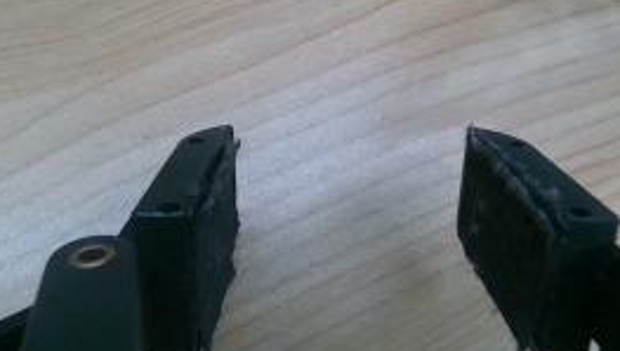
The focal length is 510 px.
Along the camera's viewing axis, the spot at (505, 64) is 14.7 centimetres out.
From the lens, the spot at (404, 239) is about 11.9 centimetres away.
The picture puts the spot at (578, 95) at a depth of 14.5 centimetres.
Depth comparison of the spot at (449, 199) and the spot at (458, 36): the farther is the spot at (458, 36).
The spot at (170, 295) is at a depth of 7.4 centimetres.
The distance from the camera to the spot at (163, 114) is 12.5 centimetres.
